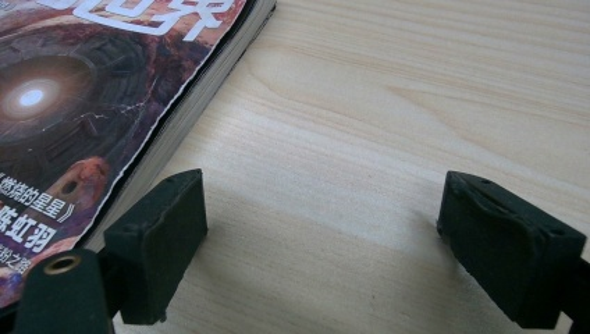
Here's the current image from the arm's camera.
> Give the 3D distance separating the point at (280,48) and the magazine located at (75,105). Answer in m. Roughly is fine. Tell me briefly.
The distance from the point at (280,48) to the magazine located at (75,105) is 0.09 m.
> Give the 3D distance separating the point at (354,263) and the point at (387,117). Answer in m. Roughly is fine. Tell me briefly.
The distance from the point at (354,263) to the point at (387,117) is 0.06 m.
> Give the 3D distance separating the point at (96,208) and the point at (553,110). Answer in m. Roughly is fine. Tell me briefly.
The distance from the point at (96,208) to the point at (553,110) is 0.18 m.
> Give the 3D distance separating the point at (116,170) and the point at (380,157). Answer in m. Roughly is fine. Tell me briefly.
The distance from the point at (116,170) to the point at (380,157) is 0.10 m.
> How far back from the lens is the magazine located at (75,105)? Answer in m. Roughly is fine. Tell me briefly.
Relative to the camera, the magazine located at (75,105) sits at a depth of 0.13 m.
